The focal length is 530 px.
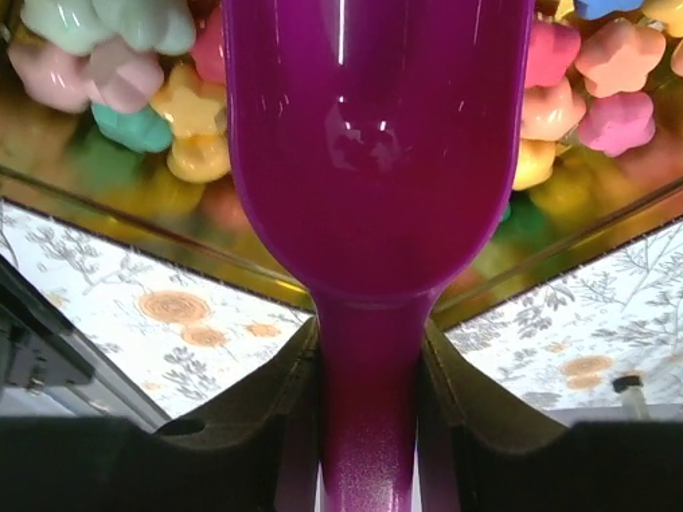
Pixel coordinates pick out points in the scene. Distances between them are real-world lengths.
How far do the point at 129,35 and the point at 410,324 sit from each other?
10.2 cm

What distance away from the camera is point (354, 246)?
10.4cm

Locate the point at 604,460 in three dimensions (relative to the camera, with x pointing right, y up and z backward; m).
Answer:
(0.016, -0.013, -0.032)

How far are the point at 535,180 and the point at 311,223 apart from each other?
0.12 m

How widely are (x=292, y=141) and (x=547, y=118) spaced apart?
96mm

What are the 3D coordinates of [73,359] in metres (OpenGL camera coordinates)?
(-0.175, -0.068, -0.354)

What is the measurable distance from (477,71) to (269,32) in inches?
1.52

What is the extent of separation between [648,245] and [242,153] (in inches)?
9.24

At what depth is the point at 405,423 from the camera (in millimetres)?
112

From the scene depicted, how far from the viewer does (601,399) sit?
47.0 cm

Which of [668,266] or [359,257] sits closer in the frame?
[359,257]

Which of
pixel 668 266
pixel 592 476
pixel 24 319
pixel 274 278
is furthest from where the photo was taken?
pixel 24 319

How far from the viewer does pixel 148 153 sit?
0.583ft

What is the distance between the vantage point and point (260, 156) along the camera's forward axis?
10.2 centimetres

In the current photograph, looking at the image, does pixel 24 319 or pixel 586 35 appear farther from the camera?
pixel 24 319

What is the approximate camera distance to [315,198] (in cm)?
10.2

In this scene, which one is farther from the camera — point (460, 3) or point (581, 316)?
point (581, 316)

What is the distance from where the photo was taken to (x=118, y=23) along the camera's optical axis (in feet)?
0.45

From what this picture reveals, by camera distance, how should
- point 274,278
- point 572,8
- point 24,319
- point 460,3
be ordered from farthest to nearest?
point 24,319
point 274,278
point 572,8
point 460,3

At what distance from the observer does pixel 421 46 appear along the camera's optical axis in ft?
0.30

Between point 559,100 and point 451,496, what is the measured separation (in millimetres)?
129

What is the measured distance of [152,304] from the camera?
300 mm

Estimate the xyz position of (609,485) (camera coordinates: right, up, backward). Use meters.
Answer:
(0.016, -0.014, -0.031)
